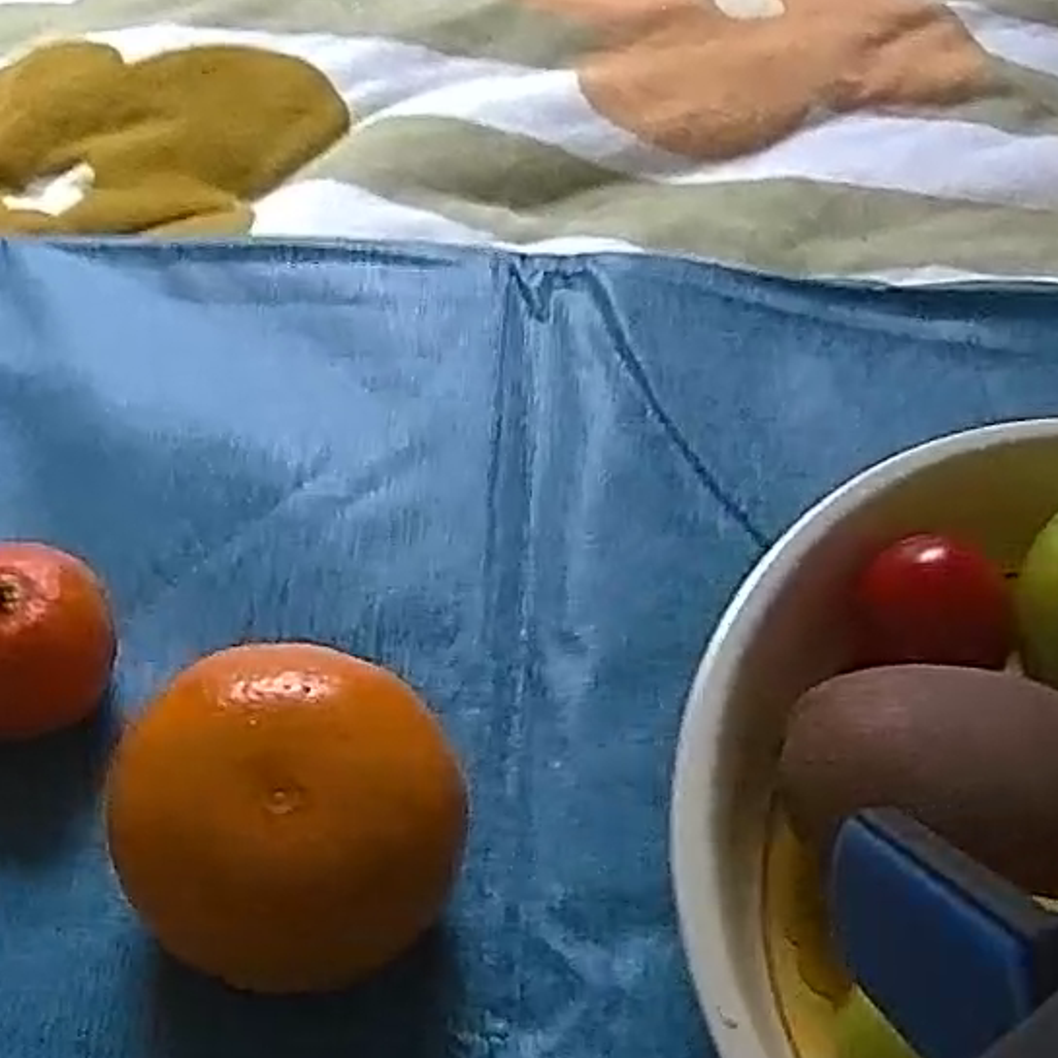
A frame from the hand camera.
Input: right or left: where does the big orange at [288, 793] have to go to get to the white bowl at [989, 486]?
Output: right
Input: Is the big orange at [288, 793] too wide for gripper fingers that max out at 3 centimetres? Yes or no?
Output: Yes.
Input: Which direction, right or left, would a robot push the big orange at [288, 793] to get it to the small red fruit at [925, 598]?
Output: right
Input: Looking at the picture, is the small red fruit at [925, 598] down or up from the big orange at [288, 793]? Just say which.
Output: up
